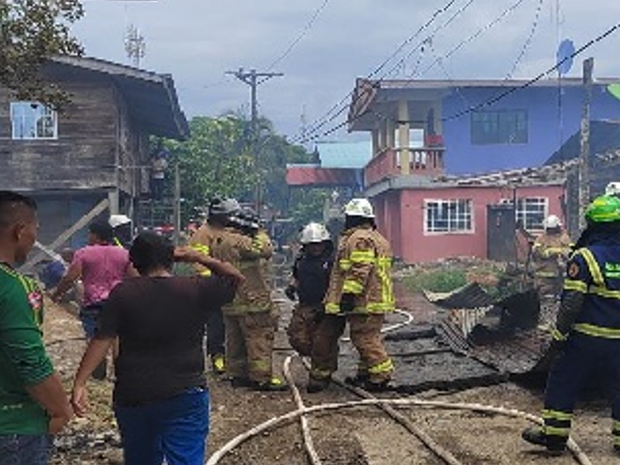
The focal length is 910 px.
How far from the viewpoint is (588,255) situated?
21.4 ft

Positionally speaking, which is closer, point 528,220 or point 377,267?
point 377,267

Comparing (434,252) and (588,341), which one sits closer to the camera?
(588,341)

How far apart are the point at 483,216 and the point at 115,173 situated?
43.7 ft

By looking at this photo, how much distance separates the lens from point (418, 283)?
2424 centimetres

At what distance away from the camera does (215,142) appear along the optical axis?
1791 inches

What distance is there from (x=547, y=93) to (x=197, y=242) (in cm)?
3070

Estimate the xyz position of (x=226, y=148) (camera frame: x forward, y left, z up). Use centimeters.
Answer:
(4760, 415, 424)

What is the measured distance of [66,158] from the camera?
23887 millimetres

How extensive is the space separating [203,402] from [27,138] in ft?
67.3

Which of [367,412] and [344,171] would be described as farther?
[344,171]

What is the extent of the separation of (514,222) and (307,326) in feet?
69.9

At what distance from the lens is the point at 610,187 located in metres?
14.8

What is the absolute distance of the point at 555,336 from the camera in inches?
263

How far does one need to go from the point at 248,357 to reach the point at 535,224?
22.9 meters

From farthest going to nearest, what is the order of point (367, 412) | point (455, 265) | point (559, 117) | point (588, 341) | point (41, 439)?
point (559, 117) → point (455, 265) → point (367, 412) → point (588, 341) → point (41, 439)

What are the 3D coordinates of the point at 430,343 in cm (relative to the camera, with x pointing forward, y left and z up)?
(1192, -159, -146)

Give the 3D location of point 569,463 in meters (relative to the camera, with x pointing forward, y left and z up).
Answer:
(6.30, -1.86, -1.66)

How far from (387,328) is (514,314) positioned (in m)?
3.20

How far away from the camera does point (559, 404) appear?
6.50 metres

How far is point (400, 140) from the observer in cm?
3316

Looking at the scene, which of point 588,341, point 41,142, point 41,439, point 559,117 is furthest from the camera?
point 559,117

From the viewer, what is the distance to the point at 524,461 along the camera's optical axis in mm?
6420
